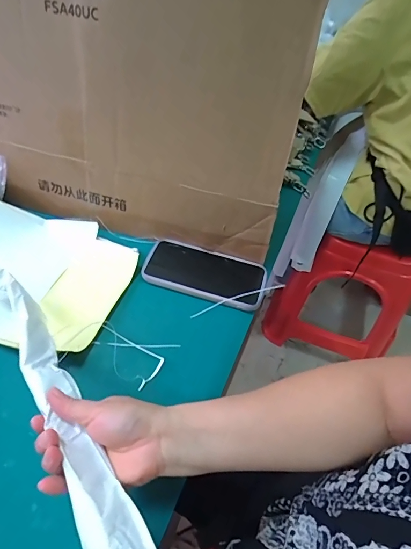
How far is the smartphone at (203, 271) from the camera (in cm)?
52.7
